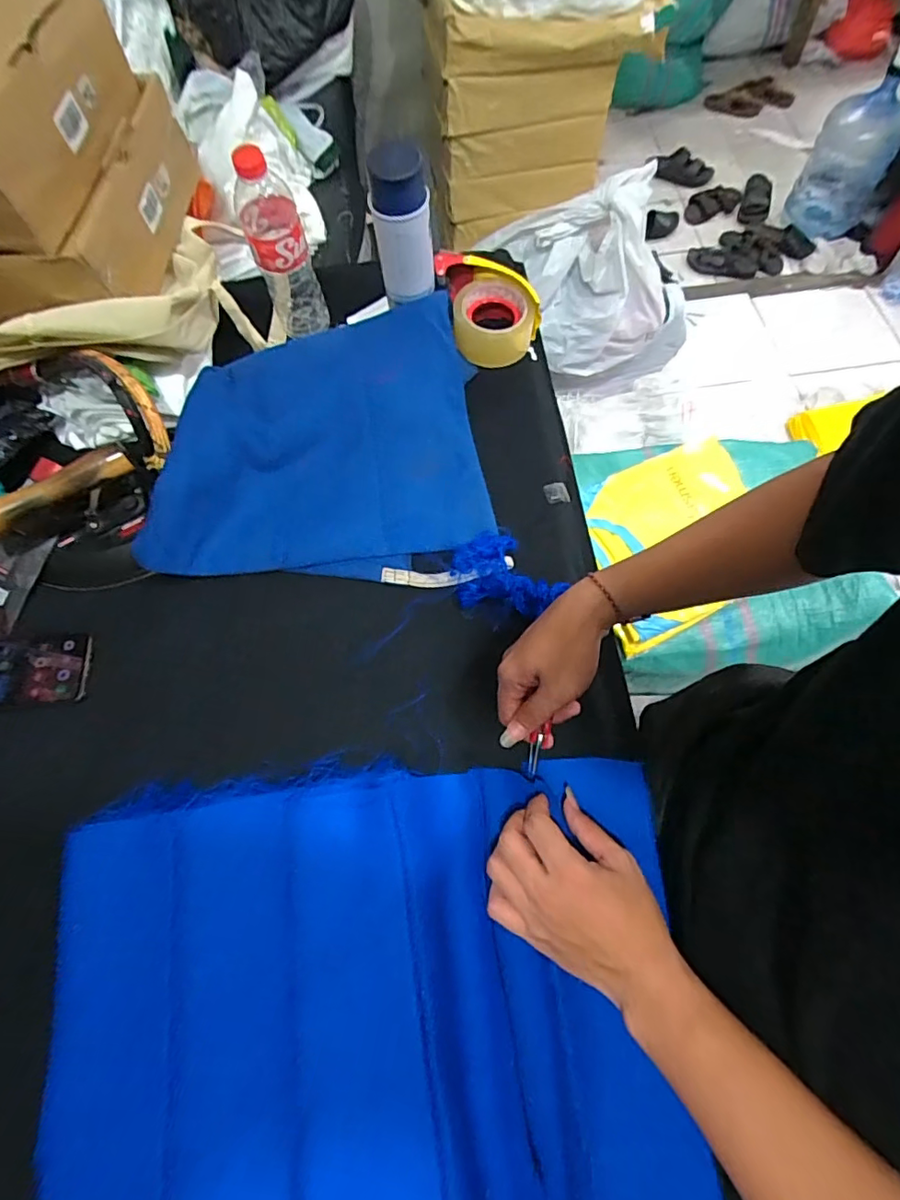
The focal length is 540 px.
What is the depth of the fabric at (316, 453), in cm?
64.1
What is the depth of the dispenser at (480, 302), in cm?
71.3
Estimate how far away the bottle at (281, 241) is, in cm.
64.2
